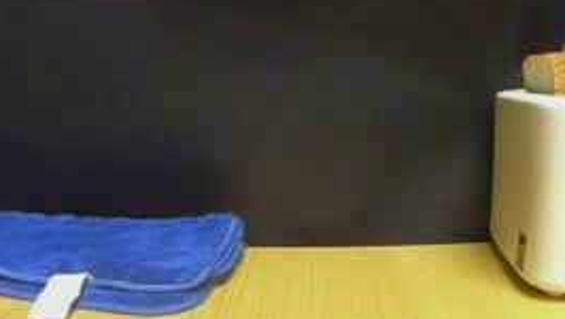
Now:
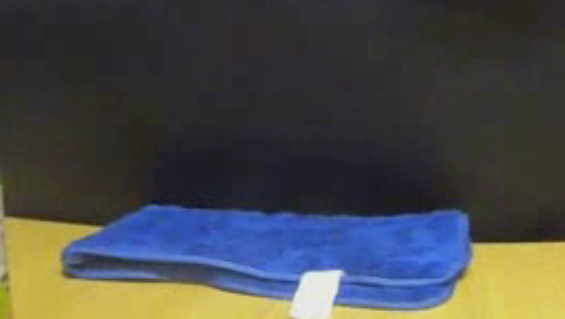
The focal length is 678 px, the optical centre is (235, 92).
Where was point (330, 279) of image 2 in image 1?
[74, 282]
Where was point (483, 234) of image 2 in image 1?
[258, 239]
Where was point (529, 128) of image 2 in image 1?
[302, 130]
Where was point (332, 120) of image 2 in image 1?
[98, 122]
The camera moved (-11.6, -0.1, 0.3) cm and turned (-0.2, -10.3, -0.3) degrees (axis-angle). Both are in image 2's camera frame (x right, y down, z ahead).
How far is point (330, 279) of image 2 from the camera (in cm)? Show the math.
In image 1: (74, 282)
Lens distortion: too large to triangulate
Estimated depth ~ 55.1 cm
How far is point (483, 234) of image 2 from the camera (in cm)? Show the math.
In image 1: (258, 239)
Lens distortion: too large to triangulate
Estimated depth ~ 69.0 cm
